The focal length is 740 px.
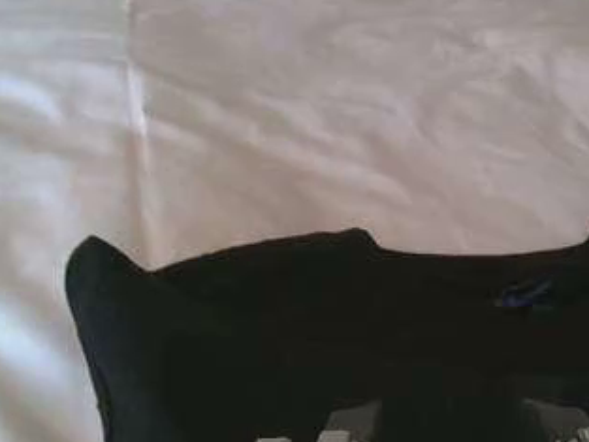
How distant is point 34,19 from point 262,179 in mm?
424

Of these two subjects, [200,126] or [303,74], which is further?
[303,74]

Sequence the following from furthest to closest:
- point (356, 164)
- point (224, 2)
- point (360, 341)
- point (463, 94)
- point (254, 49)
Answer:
1. point (224, 2)
2. point (254, 49)
3. point (463, 94)
4. point (356, 164)
5. point (360, 341)

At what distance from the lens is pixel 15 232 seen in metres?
0.424

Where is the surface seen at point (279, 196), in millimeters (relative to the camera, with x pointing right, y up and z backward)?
(-8, 15, -472)

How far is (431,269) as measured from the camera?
1.323ft

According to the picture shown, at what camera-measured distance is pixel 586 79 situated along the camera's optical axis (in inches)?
27.81

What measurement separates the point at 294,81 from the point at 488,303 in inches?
14.19

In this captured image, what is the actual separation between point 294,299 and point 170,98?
0.955 feet

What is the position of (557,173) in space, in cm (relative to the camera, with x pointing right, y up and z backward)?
(19.6, 3.6, -53.4)

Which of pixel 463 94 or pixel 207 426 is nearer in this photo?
pixel 207 426

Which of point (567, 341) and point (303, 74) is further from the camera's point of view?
point (303, 74)

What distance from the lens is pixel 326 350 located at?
0.317 meters

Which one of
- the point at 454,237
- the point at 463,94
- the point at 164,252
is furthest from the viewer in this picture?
the point at 463,94

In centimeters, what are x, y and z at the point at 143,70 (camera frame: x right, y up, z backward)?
(-12.2, 12.5, -65.2)

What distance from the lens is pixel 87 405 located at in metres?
0.308

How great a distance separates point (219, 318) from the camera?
31.6 centimetres

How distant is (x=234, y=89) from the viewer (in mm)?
645

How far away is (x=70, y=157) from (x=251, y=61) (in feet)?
0.852

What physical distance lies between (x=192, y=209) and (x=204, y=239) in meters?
0.034

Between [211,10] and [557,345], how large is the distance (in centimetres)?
63.3

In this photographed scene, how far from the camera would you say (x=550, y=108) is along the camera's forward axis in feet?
2.145

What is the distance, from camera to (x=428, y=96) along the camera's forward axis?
666 millimetres
